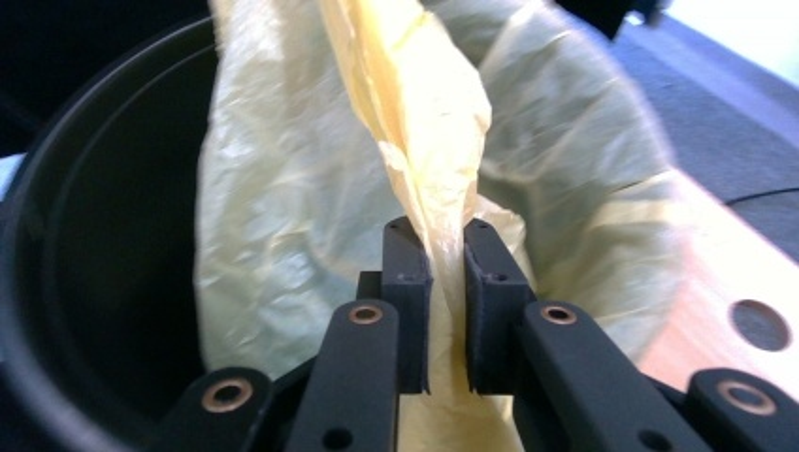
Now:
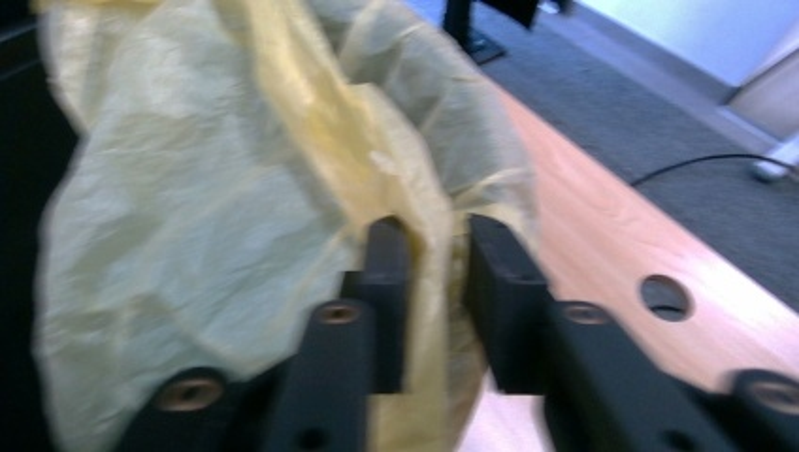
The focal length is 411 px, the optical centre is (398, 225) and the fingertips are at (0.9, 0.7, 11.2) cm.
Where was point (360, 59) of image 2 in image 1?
[512, 56]
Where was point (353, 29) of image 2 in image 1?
[507, 26]
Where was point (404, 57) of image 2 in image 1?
[558, 58]
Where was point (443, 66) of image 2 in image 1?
[594, 67]
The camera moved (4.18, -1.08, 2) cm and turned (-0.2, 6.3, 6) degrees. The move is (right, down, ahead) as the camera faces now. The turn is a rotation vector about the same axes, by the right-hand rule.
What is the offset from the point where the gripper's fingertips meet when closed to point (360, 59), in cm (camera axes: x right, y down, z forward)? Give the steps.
Match in image 1: (512, 56)
Lens distortion: small
Corrected for the turn = (512, 56) rotated by (0.2, -6.3, -6) degrees = (447, 50)
Parallax in x = 447 − 360 = 87 px
Pixels from centre = 447 − 398 = 49 px
Depth = (focal length × move right − pixels from centre × move ahead) / parallax = (411 × 4.18 − 49 × 2) / 87 = (1717.98 − 98) / 87 = 1619.98 / 87 = 18.6 cm
Right of the camera = (x − centre x) × depth / focal length = (360 − 398) × 18.6 / 411 = -1.7 cm
Down from the camera = (y − centre y) × depth / focal length = (59 − 225) × 18.6 / 411 = -7.5 cm
Offset = (right, down, depth) − fingertips = (-1.7, -7.5, 18.6) − (0.9, 0.7, 11.2) = (-2.6, -8.2, 7.4) cm
Between the fingers? no
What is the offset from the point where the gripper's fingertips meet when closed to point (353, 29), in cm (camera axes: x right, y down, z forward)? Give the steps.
Match in image 1: (507, 26)
Lens distortion: small
Corrected for the turn = (507, 26) rotated by (0.2, -6.3, -6) degrees = (439, 20)
Parallax in x = 439 − 353 = 86 px
Pixels from centre = 439 − 398 = 41 px
Depth = (focal length × move right − pixels from centre × move ahead) / parallax = (411 × 4.18 − 41 × 2) / 86 = (1717.98 − 82) / 86 = 1635.98 / 86 = 19.0 cm
Right of the camera = (x − centre x) × depth / focal length = (353 − 398) × 19.0 / 411 = -2.1 cm
Down from the camera = (y − centre y) × depth / focal length = (29 − 225) × 19.0 / 411 = -9.1 cm
Offset = (right, down, depth) − fingertips = (-2.1, -9.1, 19.0) − (0.9, 0.7, 11.2) = (-3.0, -9.8, 7.8) cm
Between the fingers? no
